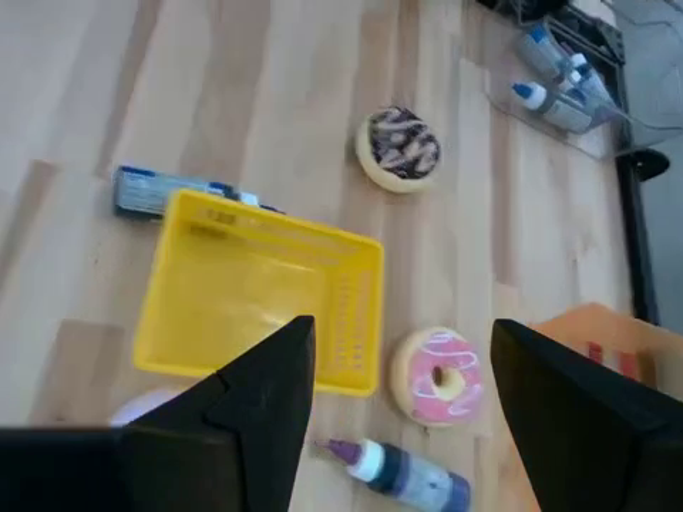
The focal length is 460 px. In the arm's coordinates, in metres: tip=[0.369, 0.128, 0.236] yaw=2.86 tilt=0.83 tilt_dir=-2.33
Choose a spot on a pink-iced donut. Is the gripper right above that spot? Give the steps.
Pink-iced donut: pixel (436, 377)
Spot straight below the gripper: (212, 397)
Error right in the image: about 0.178 m
Error up in the image: about 0.021 m
Image right, in the arm's axes = (cos(yaw), sin(yaw)) = (cos(2.86), sin(2.86)) = (-0.961, 0.278)
Image up, in the arm's axes = (-sin(yaw), cos(yaw)) = (-0.278, -0.961)
Move = error right * image right + error up * image up = 0.178 * (-0.961, 0.278) + 0.021 * (-0.278, -0.961) = (-0.177, 0.029) m
Goal = tip + move = (0.369, 0.128) + (-0.177, 0.029) = (0.192, 0.157) m
Length of the move = sqrt((-0.177)^2 + 0.029^2) = 0.179 m
Lined up (within 0.02 m)? 0.179 >= 0.02, so no
